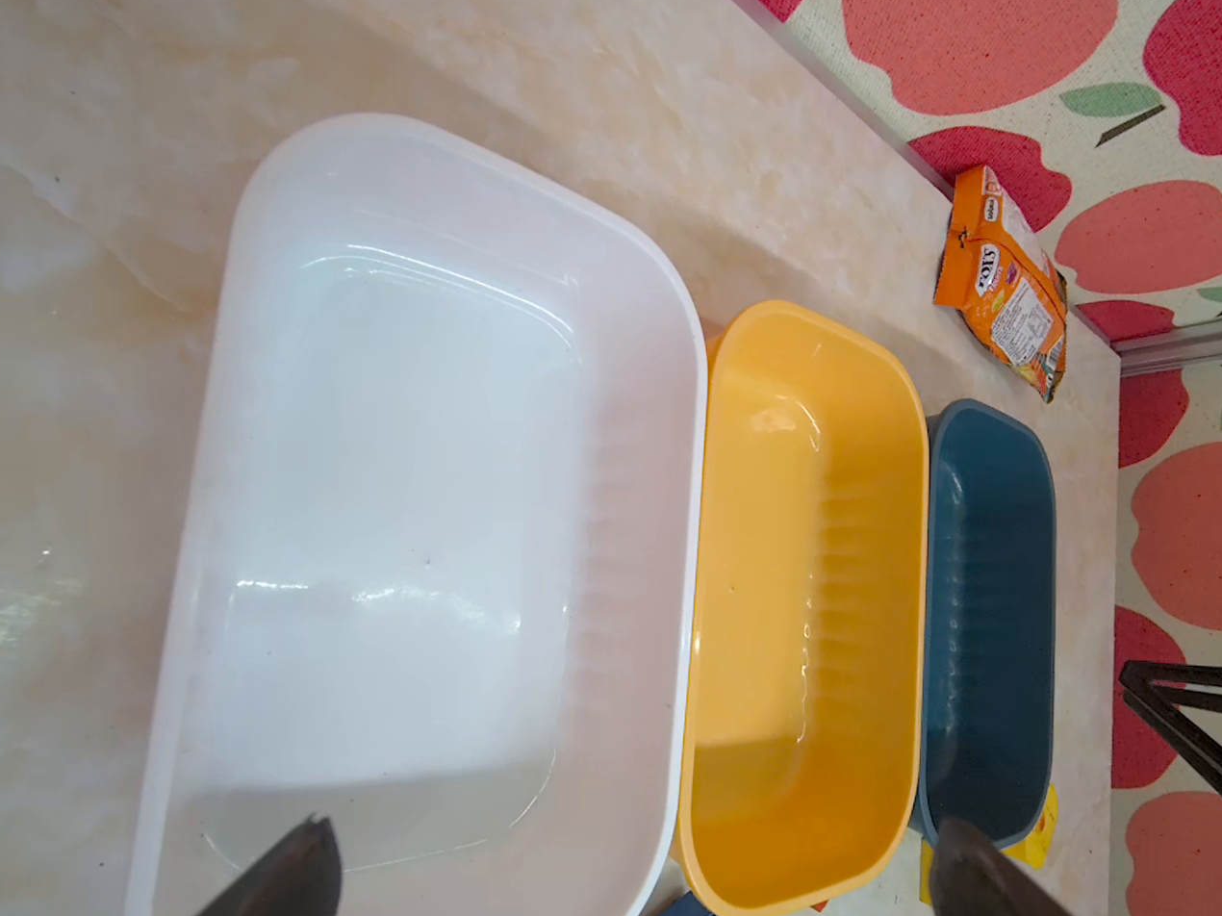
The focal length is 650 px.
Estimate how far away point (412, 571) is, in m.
0.247
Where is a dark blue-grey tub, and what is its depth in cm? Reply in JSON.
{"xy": [989, 628], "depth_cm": 46.5}
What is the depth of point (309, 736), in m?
0.224
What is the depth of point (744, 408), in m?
0.357
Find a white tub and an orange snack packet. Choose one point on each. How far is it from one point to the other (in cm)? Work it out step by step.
White tub: pixel (431, 624), depth ≈ 25.1 cm
Orange snack packet: pixel (1003, 284), depth ≈ 50.0 cm
Offset across the image ≈ 41.3 cm
Depth offset = 50.0 - 25.1 = 24.9 cm
Total distance = sqrt(offset across the image^2 + depth offset^2) = sqrt(41.3^2 + 24.9^2) = 48.2 cm
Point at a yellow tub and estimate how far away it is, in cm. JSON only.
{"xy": [803, 704], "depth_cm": 37.7}
